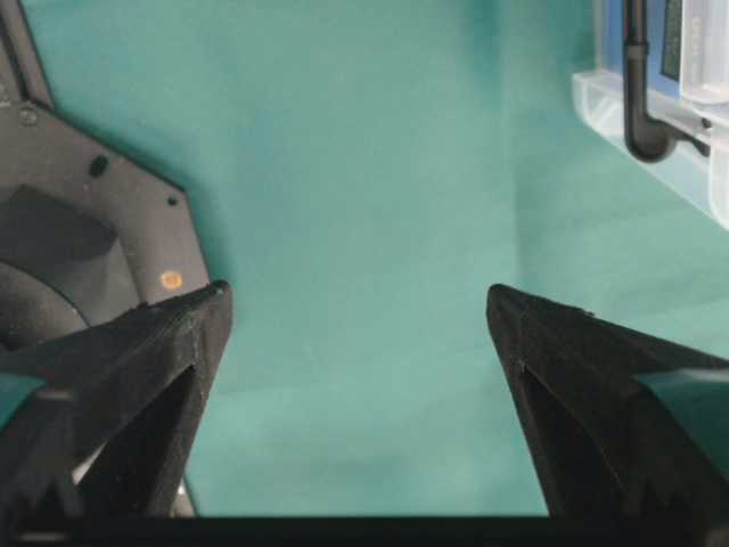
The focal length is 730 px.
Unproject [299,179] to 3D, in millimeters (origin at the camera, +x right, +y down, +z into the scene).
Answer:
(-29, -49, 397)

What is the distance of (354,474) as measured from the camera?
19.36 inches

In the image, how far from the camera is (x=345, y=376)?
45.7 cm

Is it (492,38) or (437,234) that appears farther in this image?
(437,234)

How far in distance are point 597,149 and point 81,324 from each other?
0.29m

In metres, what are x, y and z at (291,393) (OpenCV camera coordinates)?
(-0.039, 0.079, 0.458)

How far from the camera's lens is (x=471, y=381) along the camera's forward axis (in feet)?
1.53

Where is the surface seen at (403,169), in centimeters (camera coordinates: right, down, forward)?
(2.8, -5.5, 40.1)

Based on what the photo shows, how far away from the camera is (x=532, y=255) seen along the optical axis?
43.2 cm

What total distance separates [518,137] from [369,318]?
0.449 feet

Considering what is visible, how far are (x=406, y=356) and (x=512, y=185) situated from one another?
4.90 inches

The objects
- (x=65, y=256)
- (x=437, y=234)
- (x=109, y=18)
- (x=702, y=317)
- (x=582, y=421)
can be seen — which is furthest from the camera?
(x=702, y=317)

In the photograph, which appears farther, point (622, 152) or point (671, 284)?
point (671, 284)

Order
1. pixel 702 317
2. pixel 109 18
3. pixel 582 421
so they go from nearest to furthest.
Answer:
pixel 582 421
pixel 109 18
pixel 702 317

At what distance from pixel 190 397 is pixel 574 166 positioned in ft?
1.06

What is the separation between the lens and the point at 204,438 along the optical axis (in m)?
0.47

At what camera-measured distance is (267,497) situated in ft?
1.62

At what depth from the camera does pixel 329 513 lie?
505 mm

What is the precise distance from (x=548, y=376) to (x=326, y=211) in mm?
287

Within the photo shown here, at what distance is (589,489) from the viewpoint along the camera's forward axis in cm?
12.4

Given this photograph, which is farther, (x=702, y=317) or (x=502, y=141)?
(x=702, y=317)

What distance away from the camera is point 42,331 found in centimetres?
32.9

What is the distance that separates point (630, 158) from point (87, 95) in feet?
0.98
